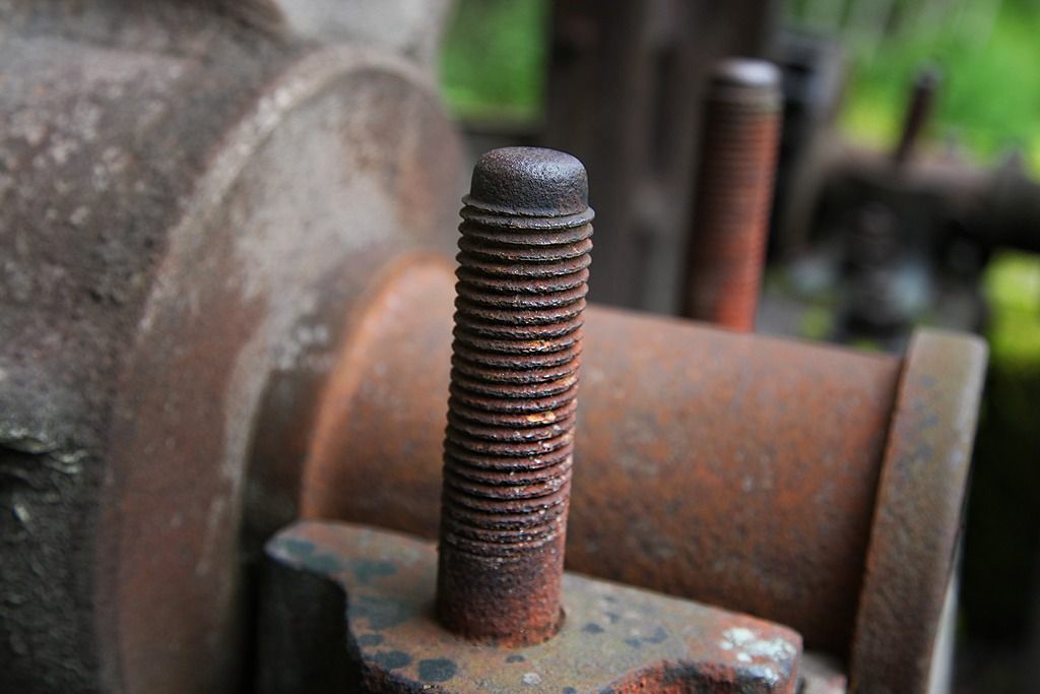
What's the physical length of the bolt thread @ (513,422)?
Approximately 9.3 centimeters
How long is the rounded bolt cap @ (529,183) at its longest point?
Approximately 2.1 centimeters
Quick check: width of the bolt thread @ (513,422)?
Approximately 2.3 centimeters
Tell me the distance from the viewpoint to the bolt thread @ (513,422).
Approximately 31.8 centimeters
